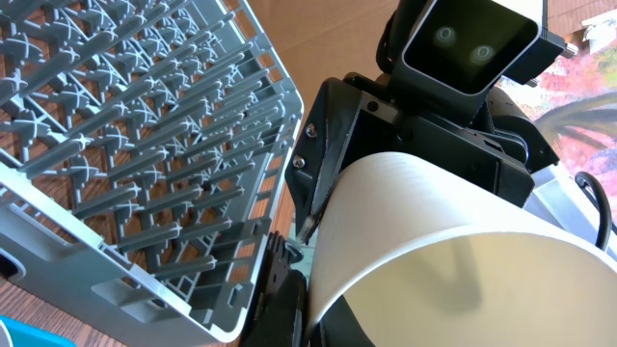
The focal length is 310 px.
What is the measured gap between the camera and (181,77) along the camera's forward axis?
0.453 m

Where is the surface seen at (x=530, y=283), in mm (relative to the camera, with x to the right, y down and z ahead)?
(71, 35, 100)

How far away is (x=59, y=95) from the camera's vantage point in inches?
11.64

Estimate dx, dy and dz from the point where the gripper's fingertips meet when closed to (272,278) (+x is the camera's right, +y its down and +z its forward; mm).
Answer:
(-59, 133, 408)

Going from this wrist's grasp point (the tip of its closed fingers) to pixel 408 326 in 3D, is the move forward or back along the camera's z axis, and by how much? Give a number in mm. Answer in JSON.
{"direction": "forward", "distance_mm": 29}

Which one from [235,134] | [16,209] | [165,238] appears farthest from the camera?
[235,134]

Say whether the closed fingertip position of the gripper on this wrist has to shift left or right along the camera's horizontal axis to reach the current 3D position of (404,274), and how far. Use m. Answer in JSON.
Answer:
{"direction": "right", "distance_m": 0.040}

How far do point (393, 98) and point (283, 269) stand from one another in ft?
1.433

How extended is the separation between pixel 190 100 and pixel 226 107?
0.302 feet

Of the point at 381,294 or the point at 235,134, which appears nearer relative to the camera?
the point at 381,294

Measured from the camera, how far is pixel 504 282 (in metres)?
0.107

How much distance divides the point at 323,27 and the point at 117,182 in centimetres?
55.9

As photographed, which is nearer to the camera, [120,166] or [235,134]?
[120,166]

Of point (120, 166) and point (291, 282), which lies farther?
point (120, 166)

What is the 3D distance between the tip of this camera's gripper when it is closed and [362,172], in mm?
50

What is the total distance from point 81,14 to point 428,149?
39.8cm

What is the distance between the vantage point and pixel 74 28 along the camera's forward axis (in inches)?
13.31

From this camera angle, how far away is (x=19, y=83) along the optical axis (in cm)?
26.5

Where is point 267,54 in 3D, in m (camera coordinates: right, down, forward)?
(-0.081, -0.230, 0.599)

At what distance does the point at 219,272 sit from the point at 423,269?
309mm

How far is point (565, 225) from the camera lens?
0.275 meters

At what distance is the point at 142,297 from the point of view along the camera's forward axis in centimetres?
24.7

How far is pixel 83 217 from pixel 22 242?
0.238 ft

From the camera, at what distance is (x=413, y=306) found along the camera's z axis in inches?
4.99

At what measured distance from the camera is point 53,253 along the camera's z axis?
0.222m

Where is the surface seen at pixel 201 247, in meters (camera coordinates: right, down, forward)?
(-0.142, 0.095, 0.407)

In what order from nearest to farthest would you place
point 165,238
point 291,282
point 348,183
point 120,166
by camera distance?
1. point 291,282
2. point 348,183
3. point 165,238
4. point 120,166
